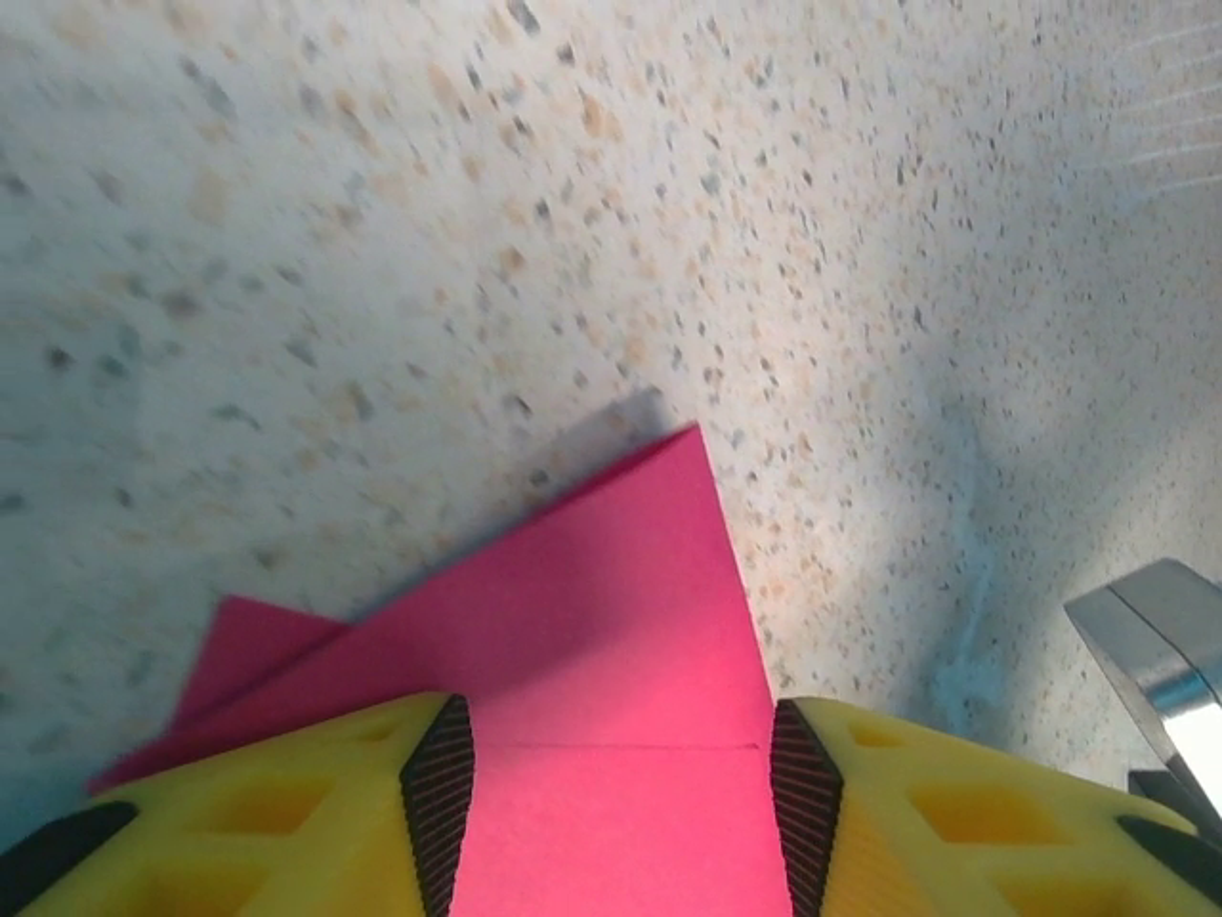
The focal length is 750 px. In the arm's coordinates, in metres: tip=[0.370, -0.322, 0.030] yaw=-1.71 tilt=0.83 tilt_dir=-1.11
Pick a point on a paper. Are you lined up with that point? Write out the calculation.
Paper: at (596, 639)
Going straight down, the gripper lands at: (536, 692)
Offset right in the image ≈ 0.011 m
Offset up in the image ≈ 0.006 m
Image right, in the arm's axes = (cos(yaw), sin(yaw)) = (cos(-1.71), sin(-1.71)) = (-0.139, -0.990)
Image up, in the arm's axes = (-sin(yaw), cos(yaw)) = (0.990, -0.139)
Move = offset right · image right + offset up · image up = 0.011 · (-0.139, -0.990) + 0.006 · (0.990, -0.139) = (0.004, -0.012) m
Goal = tip + move = (0.370, -0.322) + (0.004, -0.012) = (0.374, -0.334) m
Distance to move = √(0.004² + (-0.012)²) = 0.013 m
Lined up (within 0.02 m)? 0.013 < 0.02, so yes
